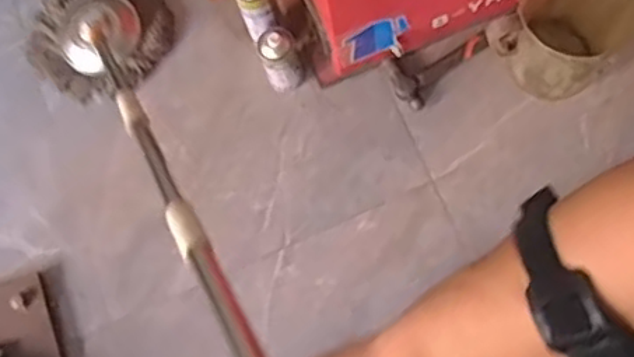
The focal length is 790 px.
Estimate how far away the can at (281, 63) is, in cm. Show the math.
Edges: (271, 27), (293, 90)
Actual size ≈ 11.6 cm
Size in the image = √((293 - 271)² + (90 - 27)²) = 67 px
Depth = focal length · actual size / size in the image = 790 · 11.6 / 67 = 136.8 cm
